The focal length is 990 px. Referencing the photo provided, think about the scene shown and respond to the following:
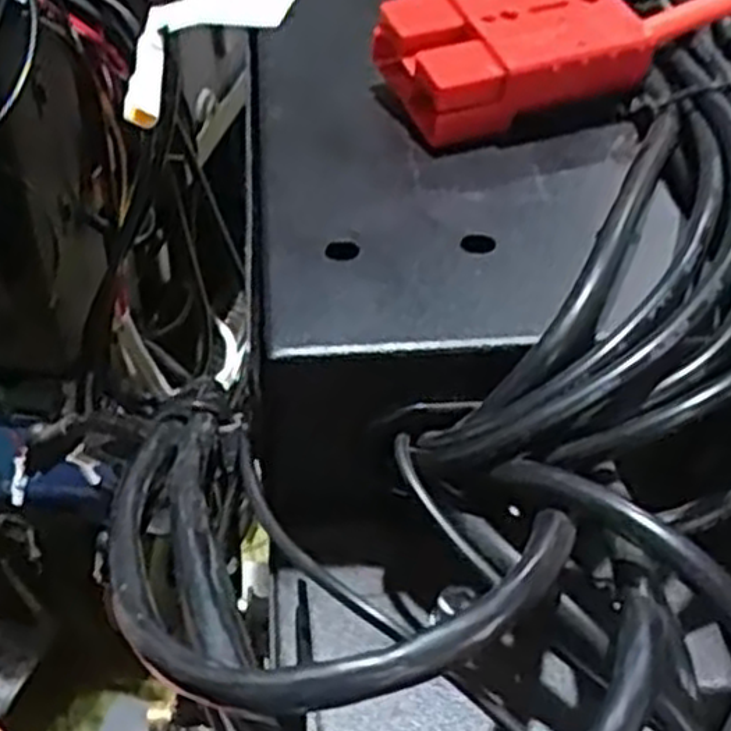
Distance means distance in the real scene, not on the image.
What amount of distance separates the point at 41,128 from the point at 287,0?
0.32 metres

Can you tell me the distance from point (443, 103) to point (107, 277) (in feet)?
1.34

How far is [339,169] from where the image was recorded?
0.20 meters

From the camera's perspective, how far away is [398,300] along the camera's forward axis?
0.17 m

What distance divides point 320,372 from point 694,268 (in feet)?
0.19

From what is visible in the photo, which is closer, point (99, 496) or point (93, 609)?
point (99, 496)

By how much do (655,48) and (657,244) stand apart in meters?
0.05

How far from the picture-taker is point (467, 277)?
0.18 metres

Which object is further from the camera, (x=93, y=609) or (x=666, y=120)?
(x=93, y=609)

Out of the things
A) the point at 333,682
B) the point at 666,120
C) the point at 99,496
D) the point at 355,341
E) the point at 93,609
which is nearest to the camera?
the point at 333,682

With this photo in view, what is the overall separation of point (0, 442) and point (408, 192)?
530 mm

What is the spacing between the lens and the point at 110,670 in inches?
29.49

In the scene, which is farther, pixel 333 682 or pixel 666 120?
pixel 666 120

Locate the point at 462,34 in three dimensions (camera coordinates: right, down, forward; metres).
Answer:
(0.018, -0.063, 0.208)

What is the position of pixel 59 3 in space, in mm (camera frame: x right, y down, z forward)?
(-148, -171, 495)

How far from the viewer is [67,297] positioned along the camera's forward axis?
59.2 centimetres

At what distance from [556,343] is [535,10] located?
0.08 meters

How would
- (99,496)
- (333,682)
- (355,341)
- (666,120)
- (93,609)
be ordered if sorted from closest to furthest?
(333,682) → (355,341) → (666,120) → (99,496) → (93,609)

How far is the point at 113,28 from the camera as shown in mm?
509

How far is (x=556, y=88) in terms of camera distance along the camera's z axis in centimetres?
20.7

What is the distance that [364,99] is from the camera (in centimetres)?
22.7

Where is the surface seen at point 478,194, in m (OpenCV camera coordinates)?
(0.020, -0.031, 0.194)

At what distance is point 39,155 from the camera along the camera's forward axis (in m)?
0.54
